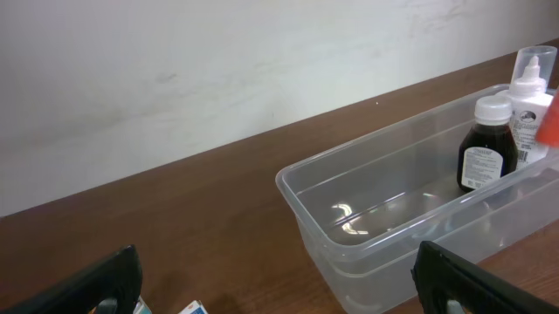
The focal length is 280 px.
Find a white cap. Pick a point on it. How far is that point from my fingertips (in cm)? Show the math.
Where the fingertips would meet: pixel (277, 257), depth ≈ 9.5 cm
White cap: pixel (493, 107), depth ≈ 27.7 cm
Forward = object depth − fingertip depth = 27.7 − 9.5 = 18.2 cm
Right of the fingertips ≈ 21.2 cm
Down from the fingertips ≈ -8.3 cm
Distance = √(forward² + right² + down²) = √(18.2² + 21.2² + (-8.3)²) = 29.1 cm
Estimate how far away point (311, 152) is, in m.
0.52
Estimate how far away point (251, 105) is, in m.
0.61
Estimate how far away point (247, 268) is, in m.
0.32
